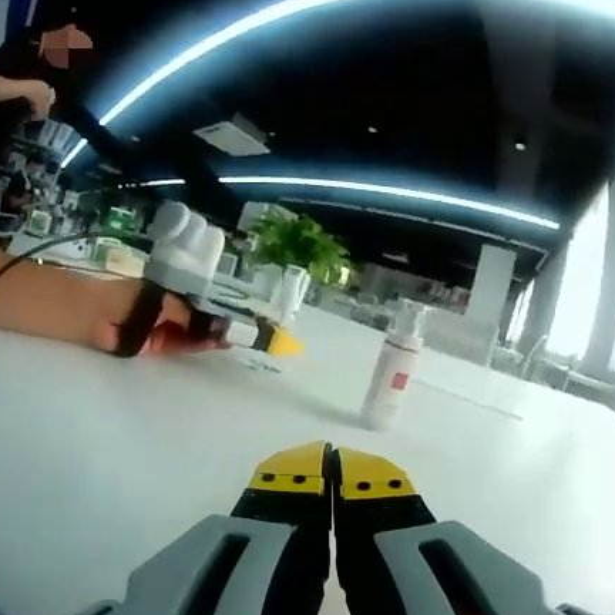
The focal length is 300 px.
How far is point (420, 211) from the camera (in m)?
4.562
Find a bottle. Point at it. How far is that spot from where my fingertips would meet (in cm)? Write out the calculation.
Where the fingertips would meet: pixel (365, 424), depth ≈ 12.8 cm
Bottle: pixel (402, 348), depth ≈ 26.1 cm
Forward = object depth − fingertip depth = 26.1 − 12.8 = 13.3 cm
Right of the fingertips ≈ 4.3 cm
Down from the fingertips ≈ -1.4 cm
Straight-line distance = √(forward² + right² + down²) = √(13.3² + 4.3² + (-1.4)²) = 14.0 cm
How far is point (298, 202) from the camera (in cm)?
518.8
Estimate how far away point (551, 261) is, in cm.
420.3
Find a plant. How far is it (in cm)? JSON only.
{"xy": [301, 242], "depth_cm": 92.4}
